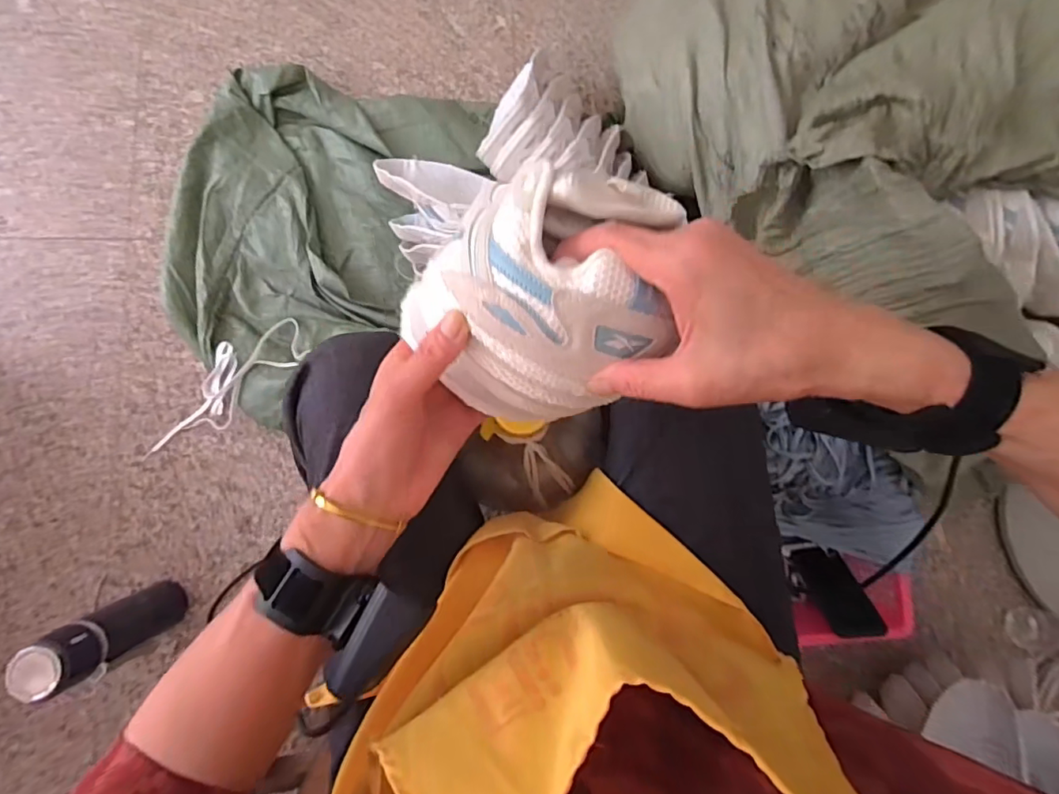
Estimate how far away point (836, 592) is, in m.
0.812
